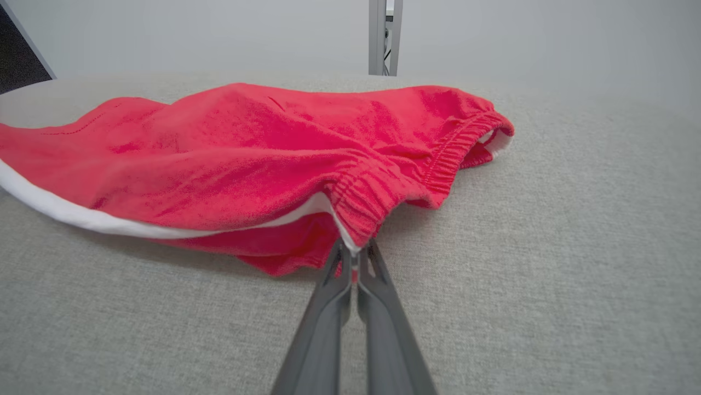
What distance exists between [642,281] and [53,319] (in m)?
0.306

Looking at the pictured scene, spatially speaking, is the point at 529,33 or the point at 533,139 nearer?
the point at 533,139

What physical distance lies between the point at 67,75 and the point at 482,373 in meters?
1.221

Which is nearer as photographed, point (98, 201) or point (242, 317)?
point (242, 317)

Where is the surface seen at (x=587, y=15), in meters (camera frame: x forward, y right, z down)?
(0.483, 0.451, -0.387)

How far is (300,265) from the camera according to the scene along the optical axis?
5.42 inches

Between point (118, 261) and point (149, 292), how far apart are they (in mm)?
32

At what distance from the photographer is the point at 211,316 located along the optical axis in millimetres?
128

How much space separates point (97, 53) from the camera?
70.0 centimetres

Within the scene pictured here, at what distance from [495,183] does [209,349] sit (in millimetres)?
193

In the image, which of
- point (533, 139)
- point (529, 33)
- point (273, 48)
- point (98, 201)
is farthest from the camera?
point (273, 48)

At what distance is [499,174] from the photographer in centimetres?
19.0

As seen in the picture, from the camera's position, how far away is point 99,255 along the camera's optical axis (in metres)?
0.151

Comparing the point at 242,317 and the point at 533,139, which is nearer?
the point at 242,317

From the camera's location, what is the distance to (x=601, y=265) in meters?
0.141

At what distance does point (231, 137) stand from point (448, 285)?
154 mm

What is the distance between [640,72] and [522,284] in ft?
2.377

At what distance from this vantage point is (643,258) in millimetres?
144

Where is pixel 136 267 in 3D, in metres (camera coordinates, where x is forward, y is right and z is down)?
(0.146, -0.117, 0.027)

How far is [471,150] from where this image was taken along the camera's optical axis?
193 millimetres

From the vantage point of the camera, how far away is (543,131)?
0.776 feet

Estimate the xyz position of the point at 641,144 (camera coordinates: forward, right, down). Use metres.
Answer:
(0.230, 0.262, -0.066)

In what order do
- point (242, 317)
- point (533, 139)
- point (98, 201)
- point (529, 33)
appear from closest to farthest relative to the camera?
point (242, 317)
point (98, 201)
point (533, 139)
point (529, 33)
